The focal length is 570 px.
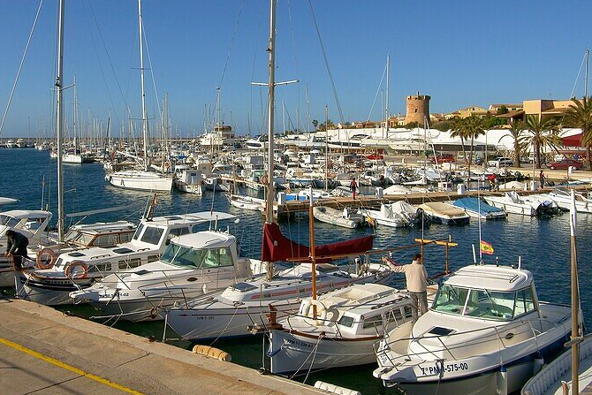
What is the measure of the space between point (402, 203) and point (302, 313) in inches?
1167

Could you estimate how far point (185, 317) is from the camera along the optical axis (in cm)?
1634

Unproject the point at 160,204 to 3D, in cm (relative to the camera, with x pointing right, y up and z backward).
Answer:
(-1345, -68, -5620)

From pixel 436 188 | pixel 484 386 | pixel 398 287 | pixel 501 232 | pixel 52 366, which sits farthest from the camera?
pixel 436 188

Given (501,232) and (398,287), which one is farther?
(501,232)

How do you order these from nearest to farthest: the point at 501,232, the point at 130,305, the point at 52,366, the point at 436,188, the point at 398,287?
the point at 52,366, the point at 130,305, the point at 398,287, the point at 501,232, the point at 436,188

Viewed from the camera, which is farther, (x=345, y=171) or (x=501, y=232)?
(x=345, y=171)

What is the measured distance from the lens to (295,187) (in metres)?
59.5

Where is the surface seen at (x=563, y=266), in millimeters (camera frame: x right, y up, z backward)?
(13204, -3345, -30110)

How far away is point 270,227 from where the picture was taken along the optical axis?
18727 millimetres

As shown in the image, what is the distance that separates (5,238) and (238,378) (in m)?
18.2

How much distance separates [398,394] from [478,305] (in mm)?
2942

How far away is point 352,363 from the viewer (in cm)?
1525

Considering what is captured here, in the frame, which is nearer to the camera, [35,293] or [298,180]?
[35,293]

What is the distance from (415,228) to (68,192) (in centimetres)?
4246

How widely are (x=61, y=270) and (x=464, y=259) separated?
68.3 ft

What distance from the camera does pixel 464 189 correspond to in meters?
56.1

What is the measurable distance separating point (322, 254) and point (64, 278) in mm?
8719

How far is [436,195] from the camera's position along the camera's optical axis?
175ft

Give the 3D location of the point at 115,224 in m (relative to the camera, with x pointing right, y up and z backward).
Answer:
(-7.98, -1.16, -24.95)

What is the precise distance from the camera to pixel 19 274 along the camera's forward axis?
19080 millimetres

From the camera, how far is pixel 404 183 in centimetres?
6211

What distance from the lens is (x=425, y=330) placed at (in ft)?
45.7
